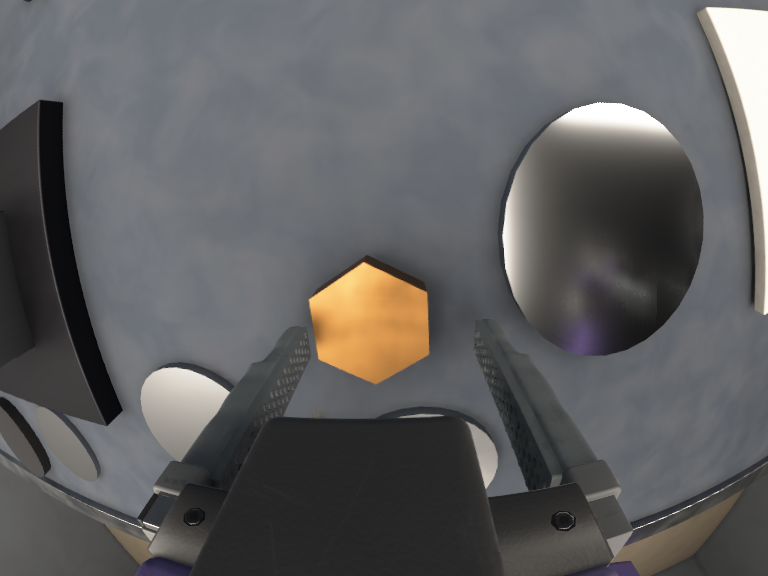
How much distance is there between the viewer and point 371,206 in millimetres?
175

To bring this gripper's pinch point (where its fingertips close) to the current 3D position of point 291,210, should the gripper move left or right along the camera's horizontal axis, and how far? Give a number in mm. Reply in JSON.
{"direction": "left", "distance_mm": 52}

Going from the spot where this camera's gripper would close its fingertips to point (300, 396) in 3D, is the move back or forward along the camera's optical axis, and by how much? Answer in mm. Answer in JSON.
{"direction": "forward", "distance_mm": 44}

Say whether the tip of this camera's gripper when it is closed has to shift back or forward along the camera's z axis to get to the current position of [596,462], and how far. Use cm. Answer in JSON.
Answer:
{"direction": "back", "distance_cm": 10.1}

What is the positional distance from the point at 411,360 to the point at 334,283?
2.24 inches

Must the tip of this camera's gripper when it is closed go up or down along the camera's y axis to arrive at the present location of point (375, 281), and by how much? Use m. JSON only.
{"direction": "up", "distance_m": 0.028}

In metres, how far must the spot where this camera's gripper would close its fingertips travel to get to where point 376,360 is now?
0.021

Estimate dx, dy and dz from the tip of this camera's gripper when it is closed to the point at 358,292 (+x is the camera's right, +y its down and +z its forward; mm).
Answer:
(-16, -23, 3)

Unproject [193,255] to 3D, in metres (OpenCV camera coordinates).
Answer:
(-0.114, -0.019, 0.186)

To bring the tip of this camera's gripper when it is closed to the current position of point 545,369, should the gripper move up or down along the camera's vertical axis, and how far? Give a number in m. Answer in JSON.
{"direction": "down", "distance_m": 0.027}

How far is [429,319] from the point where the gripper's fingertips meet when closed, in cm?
3.4

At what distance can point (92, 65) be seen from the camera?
0.147 m

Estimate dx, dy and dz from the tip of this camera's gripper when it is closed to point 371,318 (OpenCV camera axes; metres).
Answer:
(-0.010, -0.010, 0.007)

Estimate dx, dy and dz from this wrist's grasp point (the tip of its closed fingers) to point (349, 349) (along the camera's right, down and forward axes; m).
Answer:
(-0.021, 0.007, 0.013)

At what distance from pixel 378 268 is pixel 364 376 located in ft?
0.197

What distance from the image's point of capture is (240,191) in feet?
0.572

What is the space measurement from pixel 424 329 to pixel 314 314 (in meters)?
0.056

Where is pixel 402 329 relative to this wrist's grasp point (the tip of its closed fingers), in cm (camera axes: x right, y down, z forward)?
(0.6, -0.4, 0.8)

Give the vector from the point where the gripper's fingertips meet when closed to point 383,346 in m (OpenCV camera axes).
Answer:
(-0.004, 0.005, 0.011)

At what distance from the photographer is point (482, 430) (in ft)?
0.676
